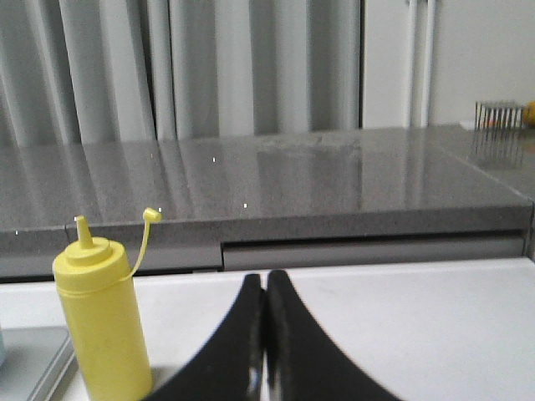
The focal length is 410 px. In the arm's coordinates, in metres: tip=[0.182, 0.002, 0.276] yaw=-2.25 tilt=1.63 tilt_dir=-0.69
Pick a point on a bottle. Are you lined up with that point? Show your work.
Bottle: at (94, 273)
Where the gripper would land, going straight down: below the picture
Offset right in the picture ~ -0.157 m
Offset up in the picture ~ 0.209 m
Picture right, in the arm's axes = (cos(yaw), sin(yaw)) = (cos(-2.25), sin(-2.25)) = (-0.628, -0.778)
Picture up, in the arm's axes = (-sin(yaw), cos(yaw)) = (0.778, -0.628)
Move = offset right * picture right + offset up * picture up = -0.157 * (-0.628, -0.778) + 0.209 * (0.778, -0.628) = (0.261, -0.009) m
Target = tip + move = (0.182, 0.002) + (0.261, -0.009) = (0.443, -0.007) m
Length of the move = sqrt(0.261**2 + (-0.009)**2) = 0.261 m
Lined up (within 0.02 m)? 0.261 >= 0.02, so no
